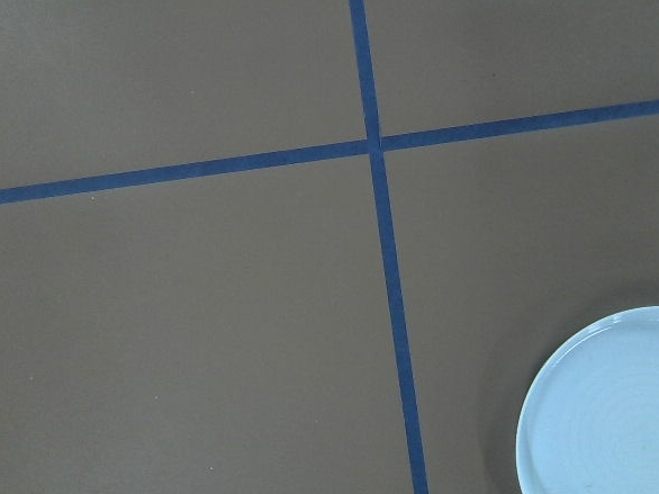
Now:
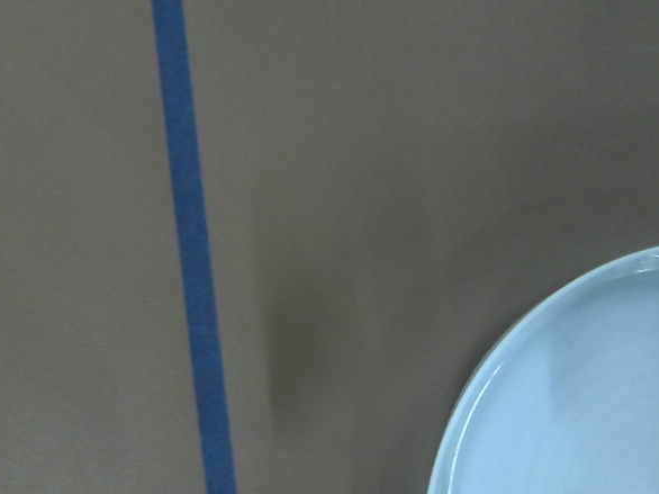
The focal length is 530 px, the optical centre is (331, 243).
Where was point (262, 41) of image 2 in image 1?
[429, 210]
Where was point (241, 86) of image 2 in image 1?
[419, 232]
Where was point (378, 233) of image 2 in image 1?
[489, 303]
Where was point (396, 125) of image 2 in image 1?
[497, 249]
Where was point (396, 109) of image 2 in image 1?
[496, 241]
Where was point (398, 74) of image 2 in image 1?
[497, 223]
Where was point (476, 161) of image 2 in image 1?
[539, 266]
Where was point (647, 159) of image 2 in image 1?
[633, 261]
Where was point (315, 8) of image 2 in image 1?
[454, 193]
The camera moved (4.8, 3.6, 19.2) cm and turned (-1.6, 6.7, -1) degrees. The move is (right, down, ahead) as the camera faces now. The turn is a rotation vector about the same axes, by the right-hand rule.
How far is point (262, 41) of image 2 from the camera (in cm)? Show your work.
In image 1: (429, 210)
Lens distortion: small
Corrected for the turn = (429, 210) rotated by (1.6, -6.7, 1) degrees = (367, 197)
Disparity in y = 197 - 41 = 156 px
Pixels from centre = 197 - 243 = -46 px
Depth = (focal length * move down - pixels from centre * move ahead) / disparity = (530 * 3.6 - (-46) * 19.2) / 156 = (1908 - (-883.2)) / 156 = 2791.2 / 156 = 17.9 cm
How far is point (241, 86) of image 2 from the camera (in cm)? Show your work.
In image 1: (419, 232)
Lens distortion: small
Corrected for the turn = (419, 232) rotated by (1.6, -6.7, 1) degrees = (357, 218)
Disparity in y = 218 - 86 = 132 px
Pixels from centre = 218 - 243 = -25 px
Depth = (focal length * move down - pixels from centre * move ahead) / disparity = (530 * 3.6 - (-25) * 19.2) / 132 = (1908 - (-480)) / 132 = 2388 / 132 = 18.1 cm
